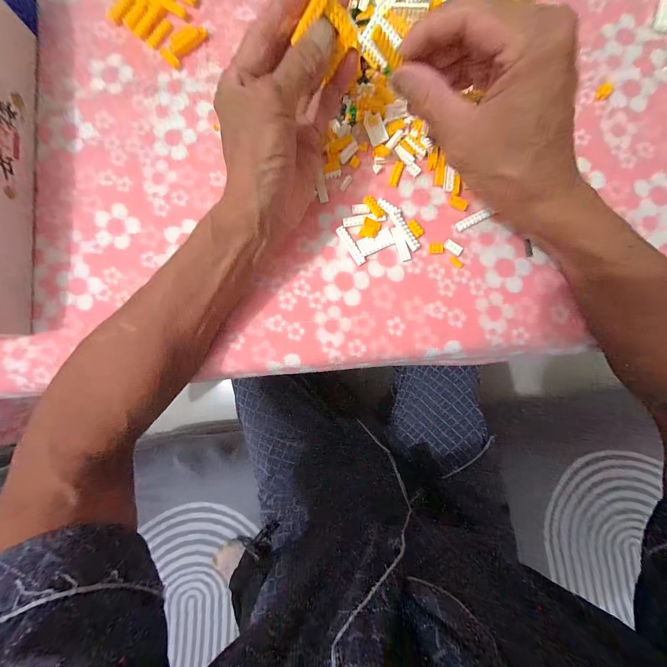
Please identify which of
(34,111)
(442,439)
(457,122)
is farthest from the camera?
(442,439)

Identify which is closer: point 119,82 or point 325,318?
point 325,318

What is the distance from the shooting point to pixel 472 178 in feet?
0.632

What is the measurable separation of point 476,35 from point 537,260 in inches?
6.98

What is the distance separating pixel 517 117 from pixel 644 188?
21.0 centimetres

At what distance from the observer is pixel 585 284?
21.8cm

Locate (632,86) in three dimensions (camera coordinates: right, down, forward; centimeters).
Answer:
(28.1, -23.1, 27.3)

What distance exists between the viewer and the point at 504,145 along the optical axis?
173mm

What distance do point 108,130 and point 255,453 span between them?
0.457 m

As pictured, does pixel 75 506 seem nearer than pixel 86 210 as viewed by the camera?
Yes

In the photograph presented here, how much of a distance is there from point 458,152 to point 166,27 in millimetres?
333

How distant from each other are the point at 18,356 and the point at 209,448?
17.34 inches

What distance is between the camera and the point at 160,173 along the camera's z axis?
285 millimetres

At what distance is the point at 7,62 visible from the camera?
0.267 meters

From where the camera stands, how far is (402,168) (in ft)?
0.894

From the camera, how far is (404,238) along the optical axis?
0.264 m

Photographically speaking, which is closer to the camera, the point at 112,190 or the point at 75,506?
the point at 75,506

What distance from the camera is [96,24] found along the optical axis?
0.301 metres

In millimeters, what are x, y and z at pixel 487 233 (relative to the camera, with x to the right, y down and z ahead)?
(141, -91, 267)

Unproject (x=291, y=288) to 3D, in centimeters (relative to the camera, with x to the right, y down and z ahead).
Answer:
(-3.9, -4.2, 27.0)

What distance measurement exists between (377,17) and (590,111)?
0.702 ft

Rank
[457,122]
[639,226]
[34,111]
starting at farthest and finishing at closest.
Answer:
[34,111] → [639,226] → [457,122]

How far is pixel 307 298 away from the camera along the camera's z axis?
0.881 ft
